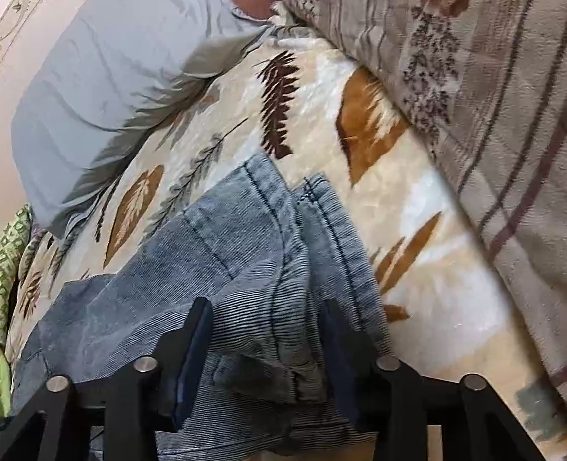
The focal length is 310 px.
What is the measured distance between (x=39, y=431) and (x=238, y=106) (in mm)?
387

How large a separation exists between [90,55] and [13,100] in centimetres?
55.4

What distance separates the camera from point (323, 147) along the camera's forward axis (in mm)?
237

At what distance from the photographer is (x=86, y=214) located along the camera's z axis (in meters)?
0.548

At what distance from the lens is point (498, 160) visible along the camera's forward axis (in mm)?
109

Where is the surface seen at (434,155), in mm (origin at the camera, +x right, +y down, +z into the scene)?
(95, -46, 171)

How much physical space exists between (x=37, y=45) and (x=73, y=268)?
71.3 centimetres

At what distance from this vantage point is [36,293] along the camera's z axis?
56.8cm

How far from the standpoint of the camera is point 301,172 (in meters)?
0.238

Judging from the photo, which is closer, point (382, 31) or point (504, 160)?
point (504, 160)

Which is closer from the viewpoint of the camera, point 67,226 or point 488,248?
point 488,248

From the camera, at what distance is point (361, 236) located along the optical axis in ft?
0.603

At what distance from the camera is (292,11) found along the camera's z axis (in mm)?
406

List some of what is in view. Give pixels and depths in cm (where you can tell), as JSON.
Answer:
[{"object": "striped beige throw", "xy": [530, 93]}, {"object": "pale blue pillow", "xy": [116, 83], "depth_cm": 43.4}]

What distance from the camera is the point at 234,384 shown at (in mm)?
154

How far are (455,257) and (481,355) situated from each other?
0.052m

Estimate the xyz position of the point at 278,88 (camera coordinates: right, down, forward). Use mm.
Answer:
(-4, -169, 338)
